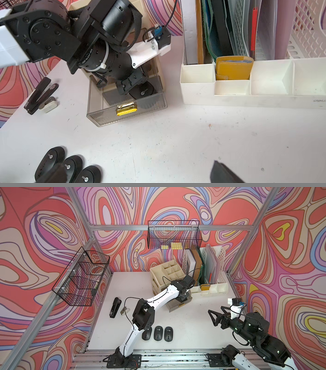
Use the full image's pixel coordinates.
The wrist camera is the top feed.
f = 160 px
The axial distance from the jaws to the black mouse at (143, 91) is 27.6 centimetres.
